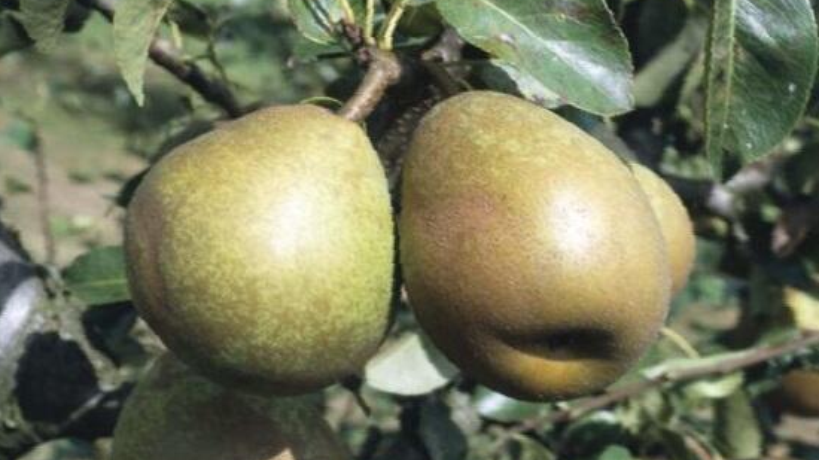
the small branch near (173, 61)/the ripe pear near (527, 247) farther from lens = The small branch
camera-to-leaf near (539, 24) distance = 55 cm
camera depth of pixel (580, 362) = 54 cm
depth to pixel (425, 253) = 53 cm
pixel (603, 319) range from camera = 53 cm
